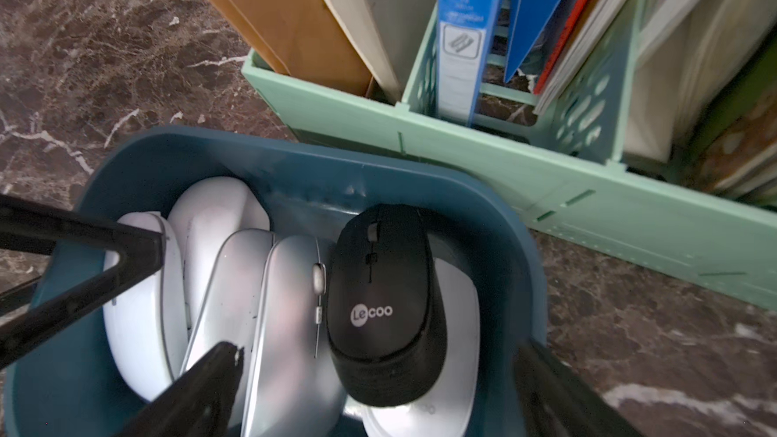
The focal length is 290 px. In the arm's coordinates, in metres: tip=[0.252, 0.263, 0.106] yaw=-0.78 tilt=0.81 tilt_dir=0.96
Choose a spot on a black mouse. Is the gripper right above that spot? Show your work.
Black mouse: at (382, 300)
Where the gripper would land: (386, 346)
Offset right in the picture ≈ -0.002 m
Offset up in the picture ≈ 0.018 m
Picture right, in the arm's axes = (cos(yaw), sin(yaw)) = (cos(-0.78), sin(-0.78)) = (0.711, -0.703)
Picture up, in the arm's axes = (-sin(yaw), cos(yaw)) = (0.703, 0.711)
Move = offset right * picture right + offset up * picture up = -0.002 * (0.711, -0.703) + 0.018 * (0.703, 0.711) = (0.011, 0.014) m
Goal = tip + move = (0.252, 0.263) + (0.011, 0.014) = (0.263, 0.277) m
Length of the move = sqrt(0.011^2 + 0.014^2) = 0.018 m
Lined up (within 0.02 m)? 0.018 < 0.02, so yes
